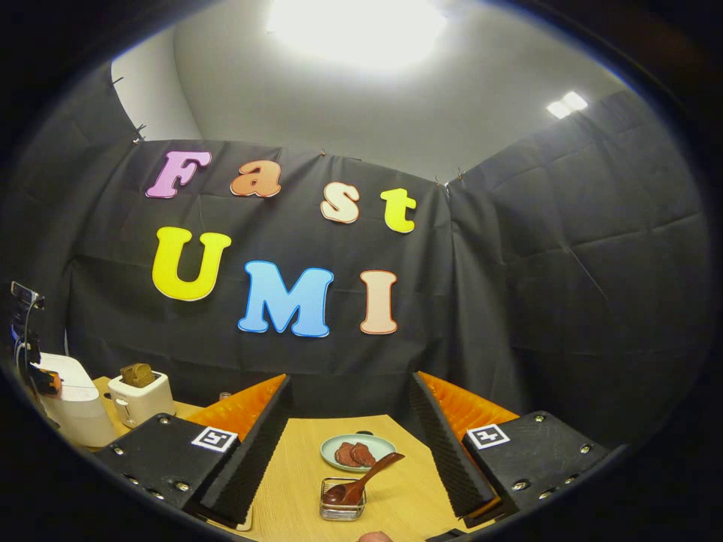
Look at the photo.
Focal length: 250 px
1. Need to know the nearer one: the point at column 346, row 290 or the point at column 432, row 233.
The point at column 346, row 290, by the look of it.
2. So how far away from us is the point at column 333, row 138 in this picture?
It's roughly 2.40 m from the lens.
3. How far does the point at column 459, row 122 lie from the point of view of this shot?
1.76 m, roughly.
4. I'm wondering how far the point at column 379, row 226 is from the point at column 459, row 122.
~1.72 m
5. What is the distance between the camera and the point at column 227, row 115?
2.08 m.
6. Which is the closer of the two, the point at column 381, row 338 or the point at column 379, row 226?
the point at column 381, row 338
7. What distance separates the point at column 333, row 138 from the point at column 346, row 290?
approx 2.31 m
